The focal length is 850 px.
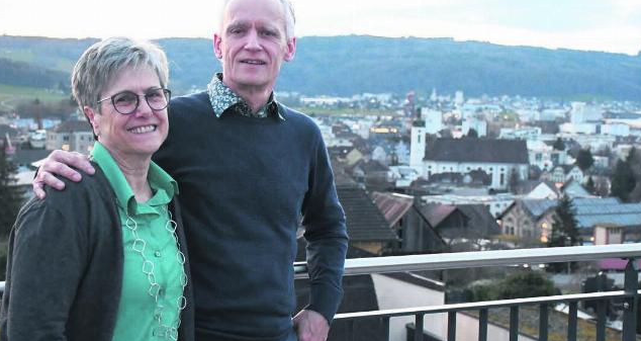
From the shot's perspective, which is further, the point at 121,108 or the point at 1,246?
the point at 1,246

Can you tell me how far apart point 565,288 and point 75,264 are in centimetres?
1540

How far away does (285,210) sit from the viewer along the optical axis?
2076 mm

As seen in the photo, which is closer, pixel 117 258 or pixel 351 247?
pixel 117 258

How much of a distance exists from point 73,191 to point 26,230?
0.11 meters

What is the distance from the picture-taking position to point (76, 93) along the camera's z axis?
1.66m

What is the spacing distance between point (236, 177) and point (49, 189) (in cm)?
56

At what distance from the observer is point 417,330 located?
8.89ft

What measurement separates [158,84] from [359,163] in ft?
224

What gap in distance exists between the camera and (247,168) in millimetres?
2010

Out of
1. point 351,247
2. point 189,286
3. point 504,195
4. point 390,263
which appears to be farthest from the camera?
point 504,195

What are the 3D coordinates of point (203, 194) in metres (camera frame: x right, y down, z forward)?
(-0.27, 0.06, 1.97)

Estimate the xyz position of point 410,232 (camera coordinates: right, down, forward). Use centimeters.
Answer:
(322, 219, 3011)

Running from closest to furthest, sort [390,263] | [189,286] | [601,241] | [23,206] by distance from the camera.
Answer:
[23,206] < [189,286] < [390,263] < [601,241]

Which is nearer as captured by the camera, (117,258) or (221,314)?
(117,258)

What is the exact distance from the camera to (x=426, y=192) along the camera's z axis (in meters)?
66.2

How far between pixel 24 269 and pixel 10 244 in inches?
3.6

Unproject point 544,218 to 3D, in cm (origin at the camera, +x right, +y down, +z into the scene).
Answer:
(1234, 262, 4656)

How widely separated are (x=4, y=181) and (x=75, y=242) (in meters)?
34.7

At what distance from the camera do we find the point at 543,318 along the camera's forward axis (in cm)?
290

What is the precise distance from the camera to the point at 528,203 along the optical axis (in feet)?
163

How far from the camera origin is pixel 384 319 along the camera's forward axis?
2585mm

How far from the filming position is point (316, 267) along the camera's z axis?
2326mm
